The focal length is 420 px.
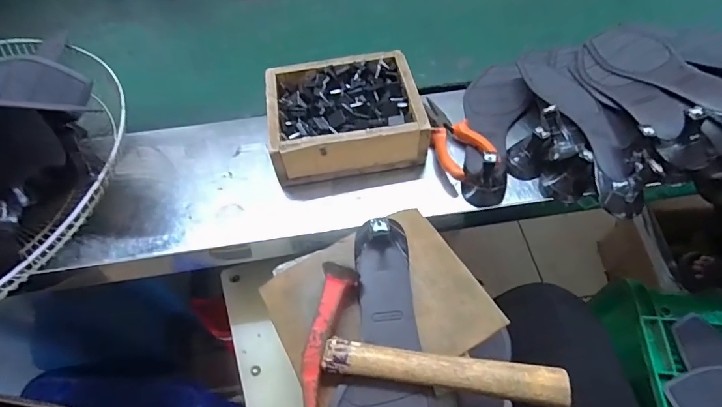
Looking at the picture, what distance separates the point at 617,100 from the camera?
1.637 ft

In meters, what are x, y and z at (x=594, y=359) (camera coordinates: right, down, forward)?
(0.265, 0.177, 0.475)

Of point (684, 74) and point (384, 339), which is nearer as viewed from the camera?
point (384, 339)

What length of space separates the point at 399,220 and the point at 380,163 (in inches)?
3.74

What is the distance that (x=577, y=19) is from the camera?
28.70 inches

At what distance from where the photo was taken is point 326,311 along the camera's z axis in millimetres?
355

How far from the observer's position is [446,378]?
1.084 feet

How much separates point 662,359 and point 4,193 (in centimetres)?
83.7

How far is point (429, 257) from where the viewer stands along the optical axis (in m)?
0.403

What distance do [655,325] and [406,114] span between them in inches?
18.59

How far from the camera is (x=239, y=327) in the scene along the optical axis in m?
0.525

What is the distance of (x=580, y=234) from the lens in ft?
4.210

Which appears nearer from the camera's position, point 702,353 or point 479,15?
point 702,353

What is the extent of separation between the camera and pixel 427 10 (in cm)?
81.6

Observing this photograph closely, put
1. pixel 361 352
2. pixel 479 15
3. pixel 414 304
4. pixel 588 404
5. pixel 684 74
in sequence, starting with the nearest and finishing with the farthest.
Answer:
pixel 361 352 → pixel 414 304 → pixel 588 404 → pixel 684 74 → pixel 479 15

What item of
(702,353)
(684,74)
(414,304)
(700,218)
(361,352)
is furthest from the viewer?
(700,218)

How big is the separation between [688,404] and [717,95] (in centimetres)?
38.3

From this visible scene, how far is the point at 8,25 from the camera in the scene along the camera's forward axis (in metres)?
0.888

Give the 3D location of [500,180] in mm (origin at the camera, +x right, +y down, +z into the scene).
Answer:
(161, -27, 483)

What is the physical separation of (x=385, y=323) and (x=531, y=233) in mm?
1134

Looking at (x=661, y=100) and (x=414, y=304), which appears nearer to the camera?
(x=414, y=304)

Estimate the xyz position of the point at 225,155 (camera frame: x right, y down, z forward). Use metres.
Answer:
(-0.173, -0.061, 0.537)

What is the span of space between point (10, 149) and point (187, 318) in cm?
77.1
